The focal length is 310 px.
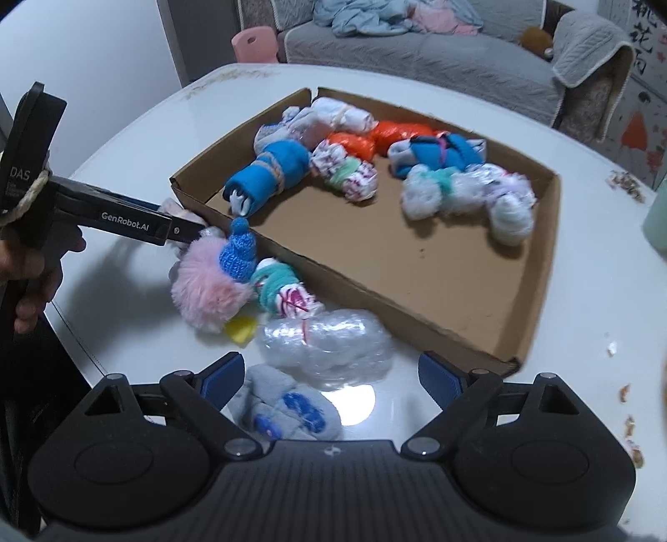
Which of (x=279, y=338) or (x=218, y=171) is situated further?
(x=218, y=171)

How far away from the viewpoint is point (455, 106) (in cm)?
40.2

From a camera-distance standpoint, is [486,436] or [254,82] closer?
[486,436]

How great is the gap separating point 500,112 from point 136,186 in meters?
0.566

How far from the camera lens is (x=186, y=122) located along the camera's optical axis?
430 mm

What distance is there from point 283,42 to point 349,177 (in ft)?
4.078

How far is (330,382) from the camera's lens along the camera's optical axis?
0.672 ft

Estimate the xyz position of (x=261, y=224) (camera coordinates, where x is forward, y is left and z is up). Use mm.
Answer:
(279, 65, 56)

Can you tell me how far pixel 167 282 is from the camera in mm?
256

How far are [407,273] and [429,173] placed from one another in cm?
9.2

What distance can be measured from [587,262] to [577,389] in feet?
0.463

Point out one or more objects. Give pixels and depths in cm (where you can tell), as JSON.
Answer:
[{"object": "clear bag", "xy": [329, 346]}, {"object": "grey sock", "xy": [287, 409], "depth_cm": 16.6}]

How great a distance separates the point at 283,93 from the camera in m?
0.447

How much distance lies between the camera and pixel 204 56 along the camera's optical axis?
1539 millimetres

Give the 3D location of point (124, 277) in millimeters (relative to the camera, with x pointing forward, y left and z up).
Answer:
(264, 210, 9)

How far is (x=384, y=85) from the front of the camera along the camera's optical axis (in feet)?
1.454

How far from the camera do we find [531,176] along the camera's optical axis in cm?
26.4

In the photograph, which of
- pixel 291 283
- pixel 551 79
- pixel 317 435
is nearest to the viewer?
pixel 317 435
